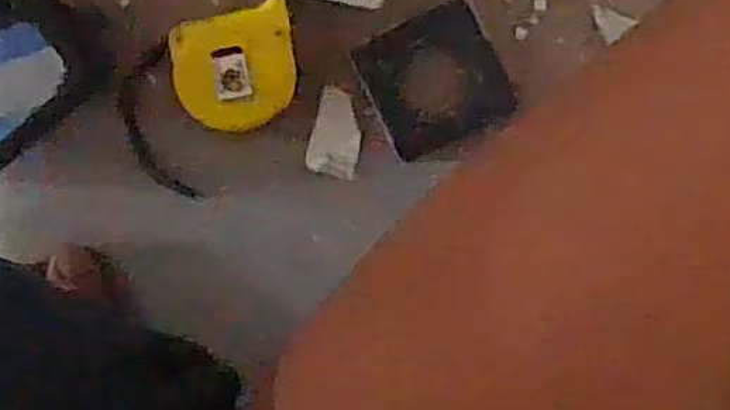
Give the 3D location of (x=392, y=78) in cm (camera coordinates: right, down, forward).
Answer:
(1.7, -8.4, 55.6)

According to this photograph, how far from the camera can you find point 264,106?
525mm

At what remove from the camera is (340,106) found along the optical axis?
1.829 feet

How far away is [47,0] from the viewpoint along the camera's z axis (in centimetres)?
50.3

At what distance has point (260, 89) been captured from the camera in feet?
1.700

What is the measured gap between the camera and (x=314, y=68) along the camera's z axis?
54.9 cm

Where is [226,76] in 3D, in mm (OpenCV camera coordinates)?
(-87, -80, 512)

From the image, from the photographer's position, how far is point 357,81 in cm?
55.3

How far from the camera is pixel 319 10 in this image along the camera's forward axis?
53.4cm

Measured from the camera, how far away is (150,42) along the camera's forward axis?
0.540 m

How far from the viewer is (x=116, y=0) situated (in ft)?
1.719
